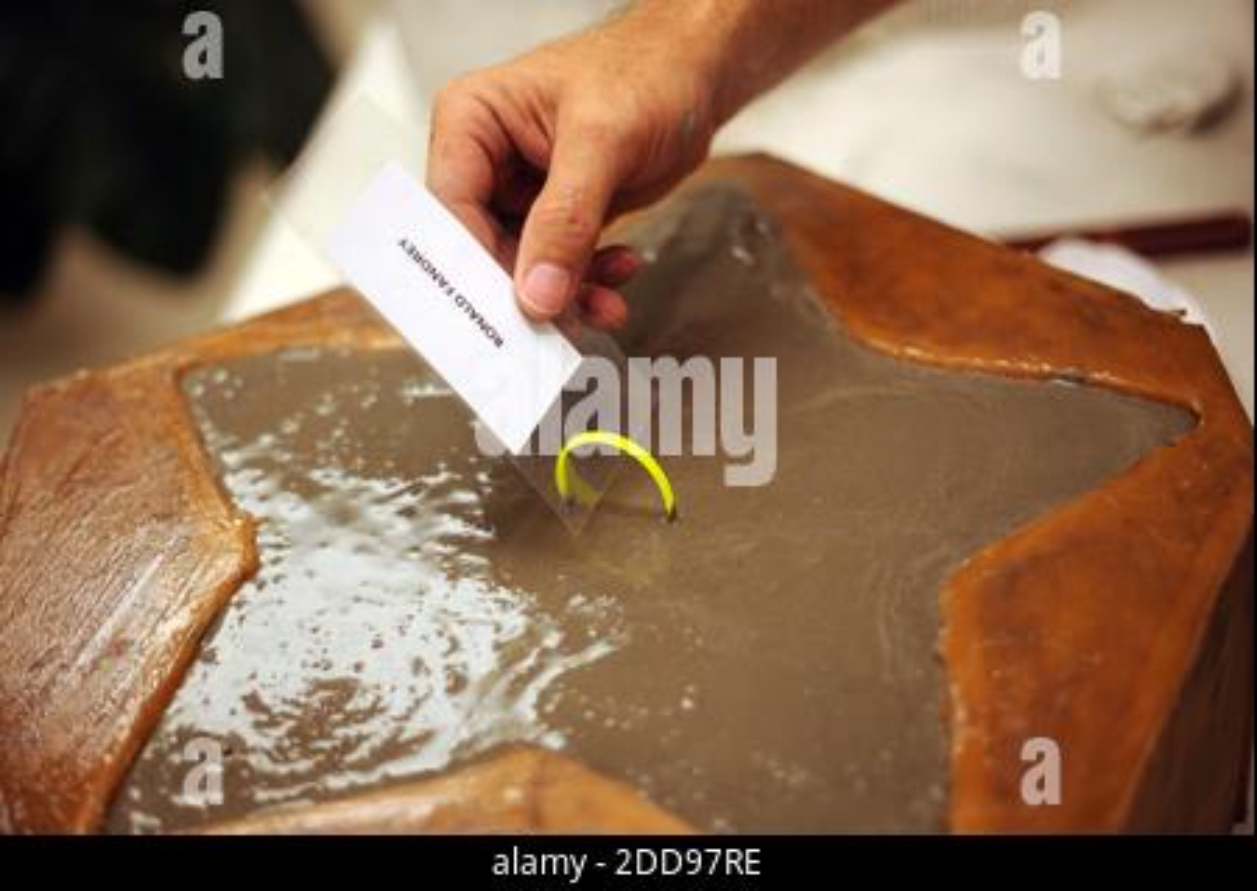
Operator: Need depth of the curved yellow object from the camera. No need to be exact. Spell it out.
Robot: sixty-six centimetres
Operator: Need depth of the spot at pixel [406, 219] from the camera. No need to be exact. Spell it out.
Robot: sixty-six centimetres
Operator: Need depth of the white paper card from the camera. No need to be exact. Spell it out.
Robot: sixty-five centimetres
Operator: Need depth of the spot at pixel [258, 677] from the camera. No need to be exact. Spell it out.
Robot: sixty-three centimetres
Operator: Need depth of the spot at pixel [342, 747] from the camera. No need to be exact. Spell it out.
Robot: sixty centimetres
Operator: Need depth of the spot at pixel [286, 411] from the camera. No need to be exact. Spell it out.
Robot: seventy-three centimetres
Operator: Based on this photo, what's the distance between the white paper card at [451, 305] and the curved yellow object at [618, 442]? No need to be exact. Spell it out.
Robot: seven centimetres
